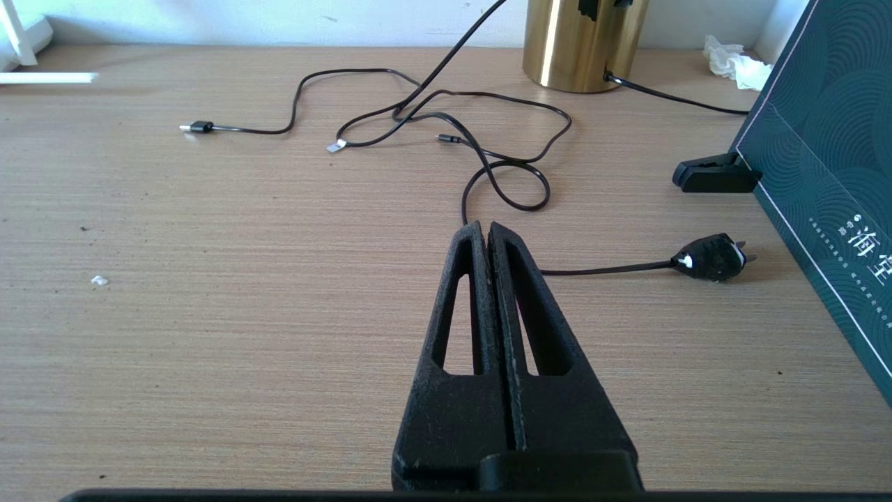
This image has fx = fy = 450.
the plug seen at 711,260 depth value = 30.6 centimeters.
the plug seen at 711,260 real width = 3.2 centimeters.
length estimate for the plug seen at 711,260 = 4.5 centimeters.
